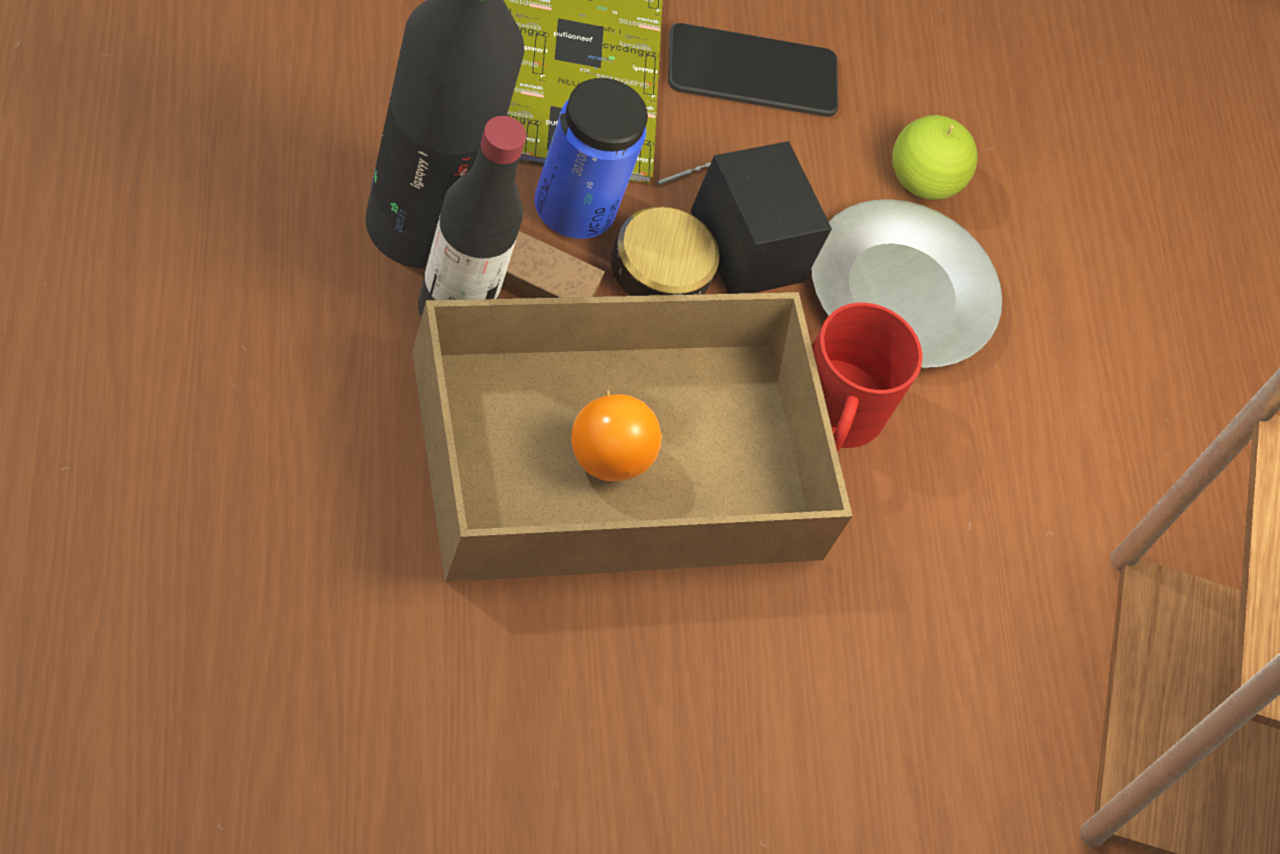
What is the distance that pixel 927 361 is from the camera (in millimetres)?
1833

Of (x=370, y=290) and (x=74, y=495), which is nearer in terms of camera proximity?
(x=74, y=495)

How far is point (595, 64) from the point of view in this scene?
1917mm

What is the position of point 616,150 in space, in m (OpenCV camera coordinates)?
(-0.018, -0.216, 1.731)

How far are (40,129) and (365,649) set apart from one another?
511mm

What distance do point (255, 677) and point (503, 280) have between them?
1.293 ft

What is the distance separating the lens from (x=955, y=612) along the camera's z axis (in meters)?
1.74

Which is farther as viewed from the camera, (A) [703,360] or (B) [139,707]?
(A) [703,360]

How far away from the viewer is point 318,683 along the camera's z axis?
158.7 centimetres

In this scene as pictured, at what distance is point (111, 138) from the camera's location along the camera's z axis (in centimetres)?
177.8

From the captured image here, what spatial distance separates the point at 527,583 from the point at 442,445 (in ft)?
0.40

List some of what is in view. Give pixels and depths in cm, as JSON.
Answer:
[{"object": "box", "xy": [761, 218], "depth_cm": 178.4}, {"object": "plate", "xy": [912, 275], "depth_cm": 188.9}]

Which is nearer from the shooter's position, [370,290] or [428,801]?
[428,801]

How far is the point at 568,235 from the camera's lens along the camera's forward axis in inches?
71.77

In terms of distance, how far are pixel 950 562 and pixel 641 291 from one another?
0.33m

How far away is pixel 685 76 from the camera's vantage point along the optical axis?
193.6cm

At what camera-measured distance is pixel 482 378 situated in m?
1.74

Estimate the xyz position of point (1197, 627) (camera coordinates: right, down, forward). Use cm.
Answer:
(44.4, 16.0, 176.8)
